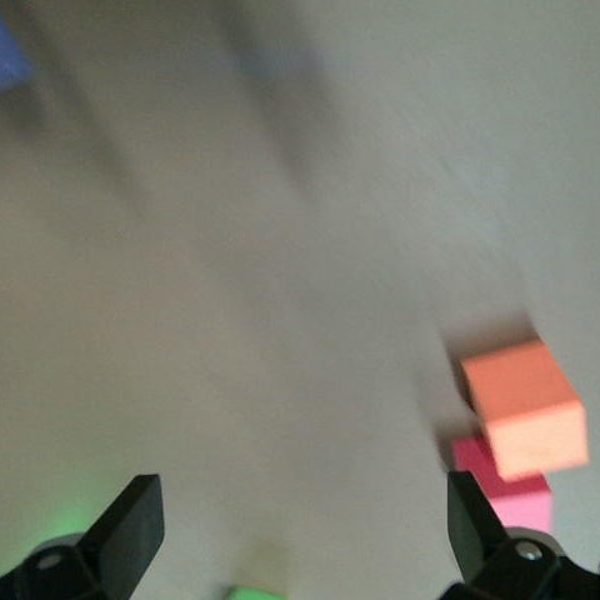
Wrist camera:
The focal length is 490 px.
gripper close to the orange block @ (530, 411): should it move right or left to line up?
right
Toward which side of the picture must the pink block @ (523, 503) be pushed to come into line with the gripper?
left
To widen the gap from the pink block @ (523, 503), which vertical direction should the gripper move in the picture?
up
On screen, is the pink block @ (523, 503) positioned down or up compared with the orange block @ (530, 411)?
down
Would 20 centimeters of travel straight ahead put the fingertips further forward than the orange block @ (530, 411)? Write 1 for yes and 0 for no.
1
